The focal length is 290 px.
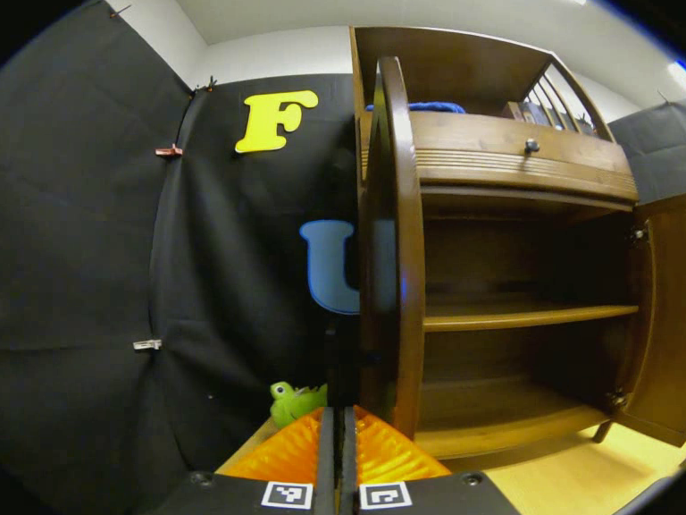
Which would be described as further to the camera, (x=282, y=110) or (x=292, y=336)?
(x=282, y=110)

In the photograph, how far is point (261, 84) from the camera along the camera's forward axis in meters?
0.965

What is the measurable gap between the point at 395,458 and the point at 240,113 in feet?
3.846

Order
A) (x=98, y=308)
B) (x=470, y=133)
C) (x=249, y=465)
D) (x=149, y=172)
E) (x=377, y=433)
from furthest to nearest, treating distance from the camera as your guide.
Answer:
1. (x=149, y=172)
2. (x=98, y=308)
3. (x=470, y=133)
4. (x=377, y=433)
5. (x=249, y=465)

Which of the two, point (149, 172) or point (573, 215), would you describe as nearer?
point (573, 215)

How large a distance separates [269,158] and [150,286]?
59.8 centimetres

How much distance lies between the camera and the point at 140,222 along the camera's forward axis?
70.2 cm

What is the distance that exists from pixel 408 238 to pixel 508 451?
1.800ft

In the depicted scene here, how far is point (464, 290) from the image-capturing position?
708 millimetres

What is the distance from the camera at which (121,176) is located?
1.986 feet

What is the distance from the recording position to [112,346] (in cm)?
53.6

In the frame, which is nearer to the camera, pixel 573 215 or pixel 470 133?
pixel 470 133

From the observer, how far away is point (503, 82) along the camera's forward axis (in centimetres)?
66.4

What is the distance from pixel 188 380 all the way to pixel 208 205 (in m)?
0.650

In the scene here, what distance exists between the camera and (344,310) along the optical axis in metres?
0.823

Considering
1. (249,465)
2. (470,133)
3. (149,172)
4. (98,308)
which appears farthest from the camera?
(149,172)

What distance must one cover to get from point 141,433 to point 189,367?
311mm

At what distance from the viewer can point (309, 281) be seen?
828mm

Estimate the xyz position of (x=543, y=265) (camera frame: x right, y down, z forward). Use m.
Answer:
(0.561, 0.017, 0.659)

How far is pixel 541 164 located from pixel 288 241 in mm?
689

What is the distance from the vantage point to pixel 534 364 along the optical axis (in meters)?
0.665

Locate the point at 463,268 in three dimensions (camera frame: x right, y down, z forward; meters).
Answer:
(0.319, 0.030, 0.711)

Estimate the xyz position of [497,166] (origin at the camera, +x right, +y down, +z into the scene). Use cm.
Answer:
(24.2, -16.5, 38.2)
